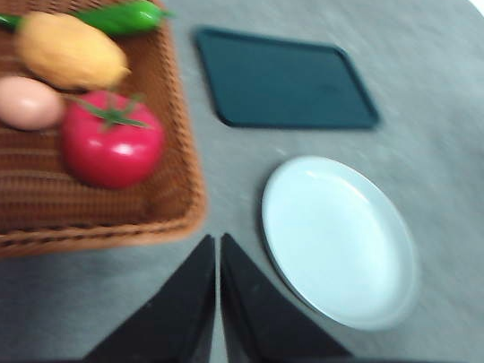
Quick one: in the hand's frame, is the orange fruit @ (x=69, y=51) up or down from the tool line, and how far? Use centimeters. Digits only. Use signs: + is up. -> 2.5
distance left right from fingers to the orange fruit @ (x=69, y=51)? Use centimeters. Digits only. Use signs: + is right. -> -13.1
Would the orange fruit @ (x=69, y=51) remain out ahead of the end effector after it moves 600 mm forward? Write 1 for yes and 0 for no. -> 0
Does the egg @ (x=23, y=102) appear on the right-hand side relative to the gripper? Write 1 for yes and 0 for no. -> 0
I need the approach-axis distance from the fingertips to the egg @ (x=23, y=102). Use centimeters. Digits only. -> 22.0
